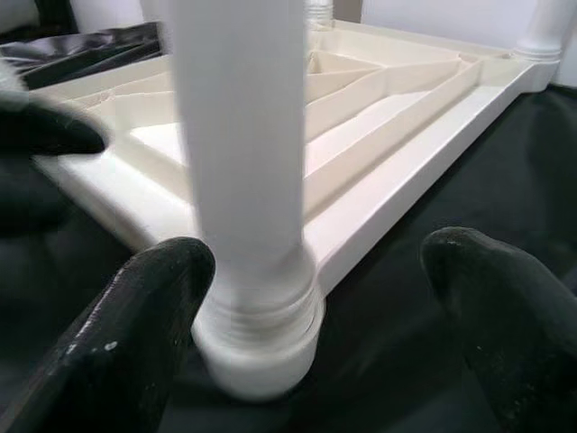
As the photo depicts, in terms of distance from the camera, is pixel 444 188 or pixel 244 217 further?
pixel 444 188

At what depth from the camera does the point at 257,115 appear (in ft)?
0.30

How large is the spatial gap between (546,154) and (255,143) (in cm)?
30.9

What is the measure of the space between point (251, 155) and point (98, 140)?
0.11 m

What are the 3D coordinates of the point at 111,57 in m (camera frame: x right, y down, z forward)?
(-0.244, -0.213, 0.501)

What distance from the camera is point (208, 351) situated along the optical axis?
0.432 ft

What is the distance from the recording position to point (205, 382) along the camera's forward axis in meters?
0.14

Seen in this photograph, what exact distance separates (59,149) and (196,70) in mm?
111

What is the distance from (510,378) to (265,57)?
0.08m

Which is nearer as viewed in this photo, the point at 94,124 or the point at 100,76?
the point at 94,124

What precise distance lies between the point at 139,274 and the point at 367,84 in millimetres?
348

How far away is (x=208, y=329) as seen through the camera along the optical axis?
5.13 inches

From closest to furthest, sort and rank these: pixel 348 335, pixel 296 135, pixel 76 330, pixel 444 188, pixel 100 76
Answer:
pixel 76 330 → pixel 296 135 → pixel 348 335 → pixel 444 188 → pixel 100 76

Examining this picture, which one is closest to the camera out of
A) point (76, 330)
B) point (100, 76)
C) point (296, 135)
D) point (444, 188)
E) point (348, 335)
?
point (76, 330)

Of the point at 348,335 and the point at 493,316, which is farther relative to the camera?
the point at 348,335

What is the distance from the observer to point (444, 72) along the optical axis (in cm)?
39.7

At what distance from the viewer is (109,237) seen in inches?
8.38

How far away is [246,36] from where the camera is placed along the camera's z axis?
8.3cm

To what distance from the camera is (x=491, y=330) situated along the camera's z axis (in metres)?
0.07

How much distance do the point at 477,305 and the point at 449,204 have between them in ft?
0.60

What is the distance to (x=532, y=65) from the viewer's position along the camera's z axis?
0.38 metres

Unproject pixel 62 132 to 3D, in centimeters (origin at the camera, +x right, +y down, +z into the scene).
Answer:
(-9.8, -3.5, 15.8)

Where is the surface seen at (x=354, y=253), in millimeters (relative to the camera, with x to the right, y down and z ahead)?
(35, 22, 193)
